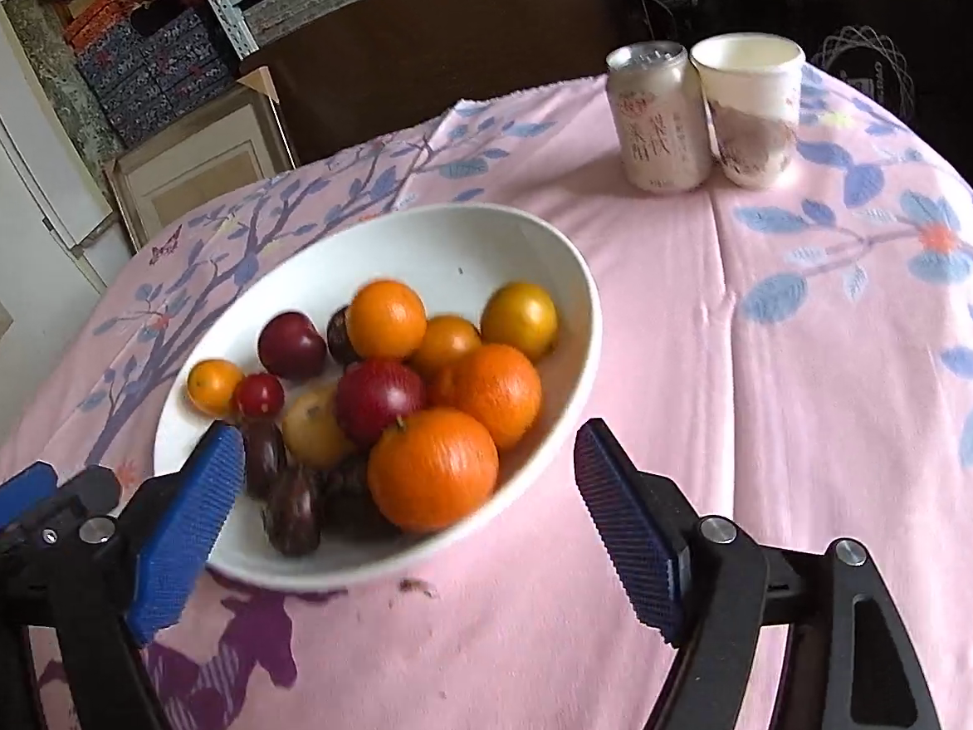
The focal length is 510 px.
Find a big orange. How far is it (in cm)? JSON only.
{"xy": [432, 469], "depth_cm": 15.6}
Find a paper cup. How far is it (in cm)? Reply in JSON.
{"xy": [751, 109], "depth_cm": 23.1}
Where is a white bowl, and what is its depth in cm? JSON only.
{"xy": [457, 242], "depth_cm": 32.8}
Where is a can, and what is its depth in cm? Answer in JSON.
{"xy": [657, 115], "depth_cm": 27.0}
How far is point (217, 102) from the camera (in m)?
1.158
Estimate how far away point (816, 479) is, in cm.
13.6
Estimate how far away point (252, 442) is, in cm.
22.1
